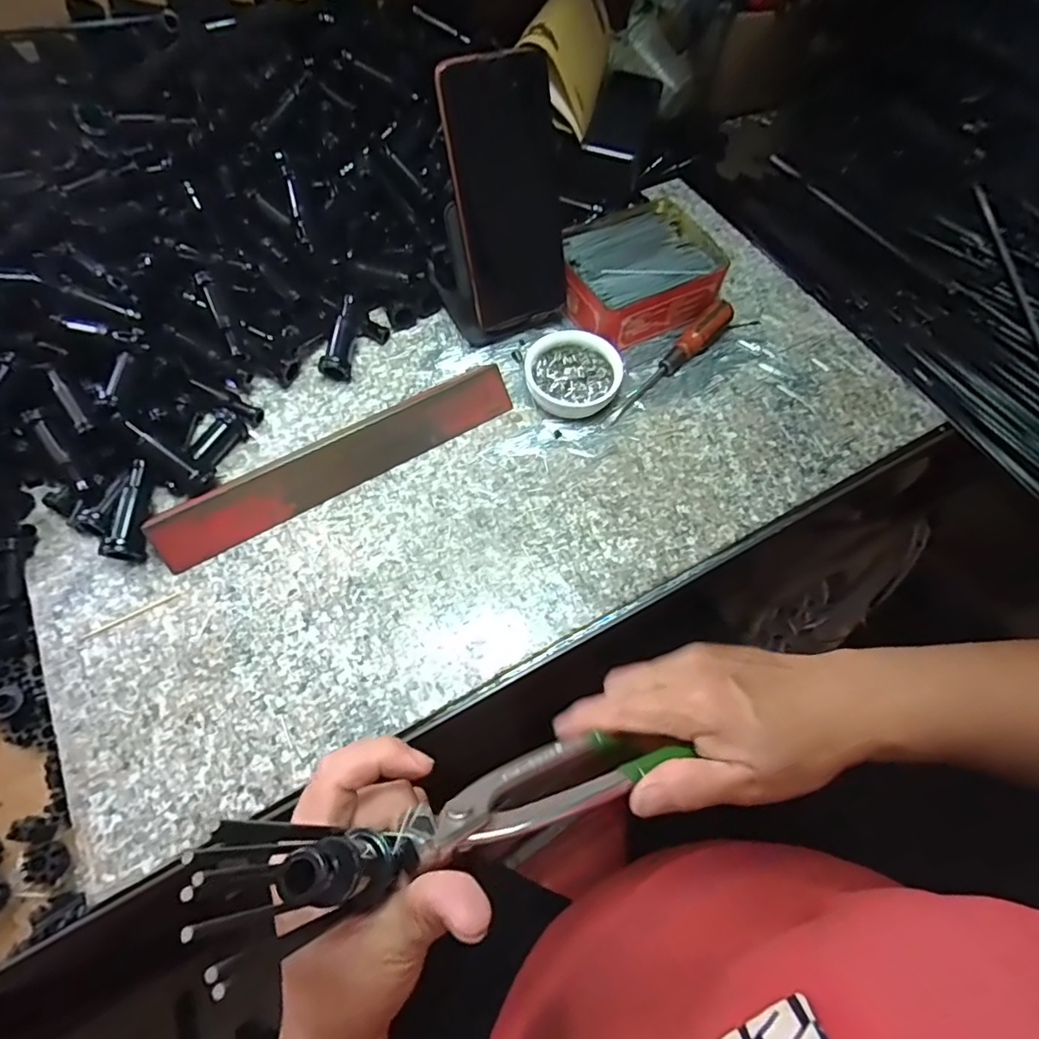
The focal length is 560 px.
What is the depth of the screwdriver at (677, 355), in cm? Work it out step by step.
Edge pixels: (607, 425), (729, 303)
True span across the view: about 13.7 cm
Span in pixels = sqrt((729 - 607)^2 + (425 - 303)^2) = 173 px
Depth = focal length * true span / span in pixels = 560 * 13.7 / 173 = 44.3 cm
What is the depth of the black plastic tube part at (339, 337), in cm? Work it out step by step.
Edge pixels: (347, 294), (332, 380)
True span across the view: about 6.9 cm
Span in pixels = sqrt((347 - 332)^2 + (380 - 294)^2) = 87 px
Depth = focal length * true span / span in pixels = 560 * 6.9 / 87 = 44.4 cm
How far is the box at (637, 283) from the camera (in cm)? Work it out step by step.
Edge pixels: (567, 315), (728, 257)
True span across the view: about 14.4 cm
Span in pixels = sqrt((728 - 567)^2 + (315 - 257)^2) = 171 px
Depth = focal length * true span / span in pixels = 560 * 14.4 / 171 = 47.2 cm
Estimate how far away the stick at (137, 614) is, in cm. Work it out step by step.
Edge pixels: (81, 640), (179, 593)
True span across the view: about 6.8 cm
Span in pixels = sqrt((179 - 81)^2 + (640 - 593)^2) = 109 px
Depth = focal length * true span / span in pixels = 560 * 6.8 / 109 = 34.9 cm
